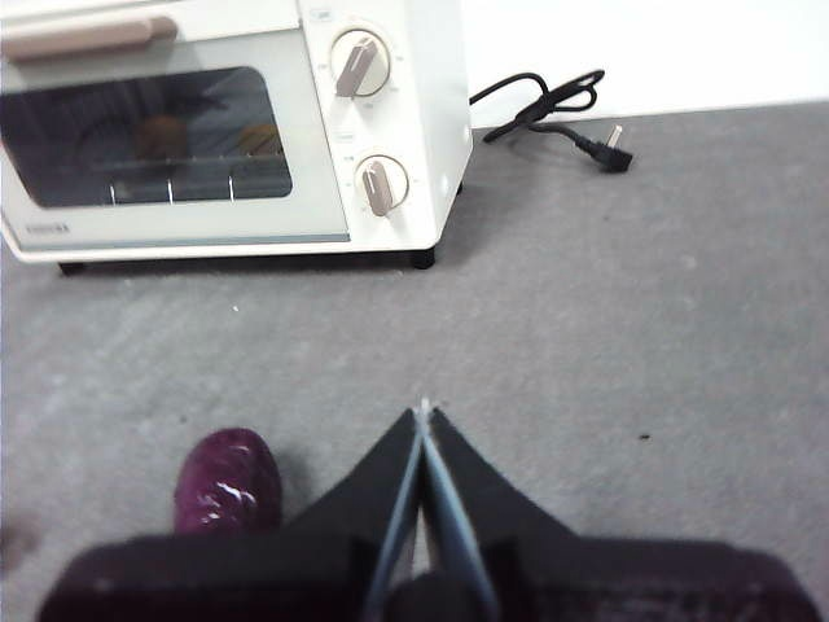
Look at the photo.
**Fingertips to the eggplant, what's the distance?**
Approximately 5.6in

